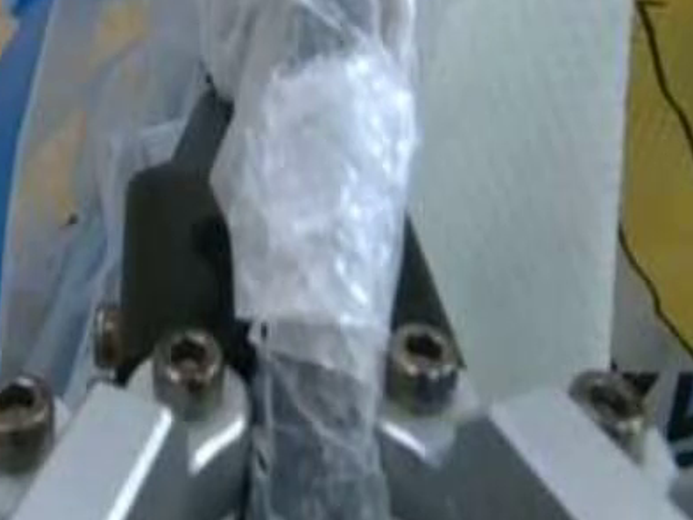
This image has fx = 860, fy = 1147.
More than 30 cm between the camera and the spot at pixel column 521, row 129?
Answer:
No
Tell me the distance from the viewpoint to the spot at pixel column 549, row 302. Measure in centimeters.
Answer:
~18.1 cm
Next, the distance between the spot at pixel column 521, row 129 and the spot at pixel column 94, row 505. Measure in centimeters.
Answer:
~11.6 cm
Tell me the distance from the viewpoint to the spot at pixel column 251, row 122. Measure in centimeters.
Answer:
~10.8 cm
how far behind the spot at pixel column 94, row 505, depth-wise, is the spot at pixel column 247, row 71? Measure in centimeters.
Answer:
~3.3 cm
